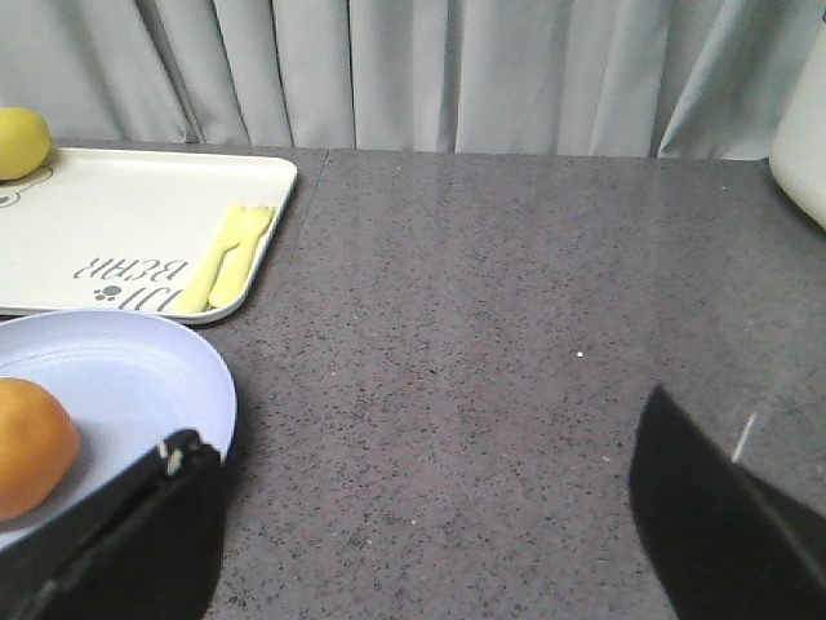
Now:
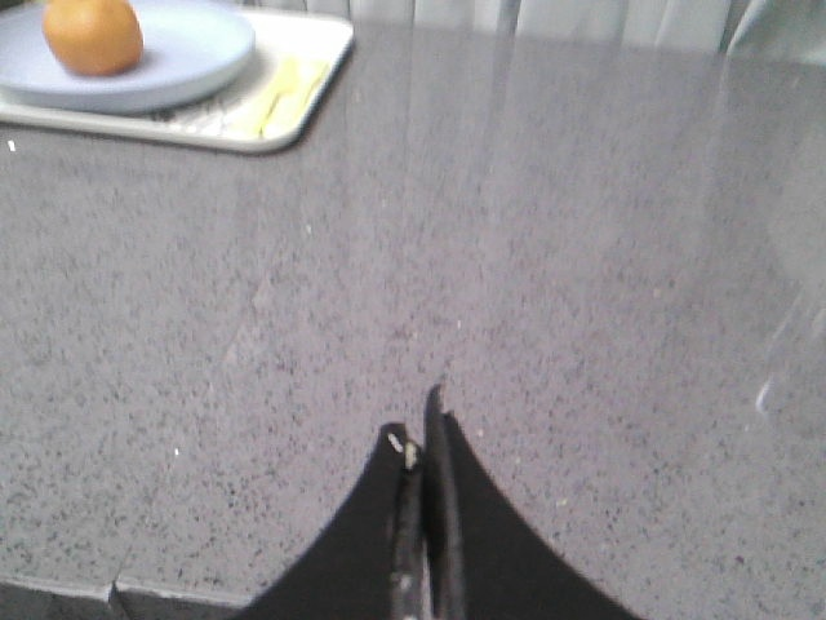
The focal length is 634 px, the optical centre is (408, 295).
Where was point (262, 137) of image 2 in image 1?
[209, 308]
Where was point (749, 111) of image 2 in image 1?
[682, 224]
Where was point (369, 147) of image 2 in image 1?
[319, 304]
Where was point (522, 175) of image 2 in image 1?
[470, 322]
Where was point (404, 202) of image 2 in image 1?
[356, 368]
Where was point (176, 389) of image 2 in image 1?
out of view
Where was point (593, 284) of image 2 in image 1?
[548, 453]
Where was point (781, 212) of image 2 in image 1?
[722, 343]
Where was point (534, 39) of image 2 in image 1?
[473, 158]
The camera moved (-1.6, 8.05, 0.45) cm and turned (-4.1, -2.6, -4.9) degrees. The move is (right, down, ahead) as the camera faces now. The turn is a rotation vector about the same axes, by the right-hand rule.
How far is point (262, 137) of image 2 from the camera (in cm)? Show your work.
In image 1: (209, 308)
Lens distortion: small
Corrected for the turn = (209, 308) rotated by (4.1, 2.6, 4.9) degrees = (241, 247)
Shift in y = 247 - 137 = 110 px
Pixels from centre = 247 - 295 = -48 px
Depth = (focal length × move down - pixels from centre × move ahead) / shift = (634 × 8.05 - (-48) × 0.45) / 110 = (5103.7 - (-21.6)) / 110 = 5125.3 / 110 = 46.6 cm
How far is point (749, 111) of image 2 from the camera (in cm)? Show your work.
In image 1: (682, 224)
Lens distortion: small
Corrected for the turn = (682, 224) rotated by (4.1, 2.6, 4.9) degrees = (727, 201)
Shift in y = 201 - 111 = 90 px
Pixels from centre = 201 - 295 = -94 px
Depth = (focal length × move down - pixels from centre × move ahead) / shift = (634 × 8.05 - (-94) × 0.45) / 90 = (5103.7 - (-42.3)) / 90 = 5146 / 90 = 57.2 cm
